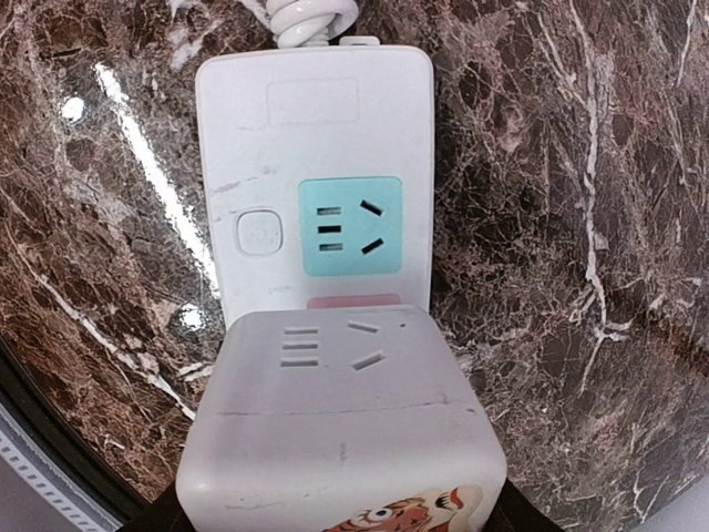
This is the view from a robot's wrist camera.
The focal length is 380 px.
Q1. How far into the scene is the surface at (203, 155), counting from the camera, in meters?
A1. Somewhere near 0.116 m.

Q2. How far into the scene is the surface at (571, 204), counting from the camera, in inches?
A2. Maybe 6.2 in.

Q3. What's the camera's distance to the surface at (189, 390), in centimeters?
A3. About 18.4 cm from the camera.

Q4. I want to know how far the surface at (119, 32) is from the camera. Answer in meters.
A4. The camera is 0.122 m from the surface at (119, 32).

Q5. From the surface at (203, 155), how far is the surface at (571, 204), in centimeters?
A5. About 16.1 cm apart.

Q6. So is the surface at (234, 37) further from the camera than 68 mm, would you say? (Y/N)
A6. Y

